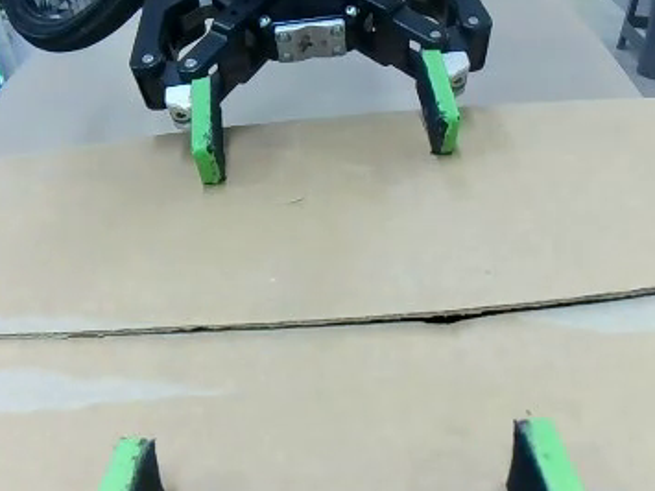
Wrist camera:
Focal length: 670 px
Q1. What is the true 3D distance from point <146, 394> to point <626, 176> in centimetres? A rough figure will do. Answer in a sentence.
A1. The distance of point <146, 394> from point <626, 176> is about 19 centimetres.

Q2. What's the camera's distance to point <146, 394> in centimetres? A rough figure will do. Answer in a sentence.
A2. Point <146, 394> sits 17 centimetres from the camera.

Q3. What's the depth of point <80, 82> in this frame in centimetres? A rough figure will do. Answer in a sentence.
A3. Measured from the camera, point <80, 82> is 59 centimetres away.

